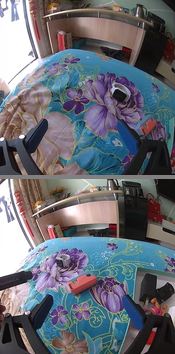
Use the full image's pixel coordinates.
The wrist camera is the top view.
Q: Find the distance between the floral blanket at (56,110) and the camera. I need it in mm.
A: 184mm from the camera.
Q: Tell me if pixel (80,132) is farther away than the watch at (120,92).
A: No
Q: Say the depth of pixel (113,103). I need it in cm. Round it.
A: Roughly 21cm from the viewpoint.
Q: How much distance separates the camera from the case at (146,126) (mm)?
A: The case at (146,126) sits about 150mm away.
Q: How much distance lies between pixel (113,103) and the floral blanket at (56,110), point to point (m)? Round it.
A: 0.15m or so.
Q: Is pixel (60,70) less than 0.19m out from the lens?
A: No
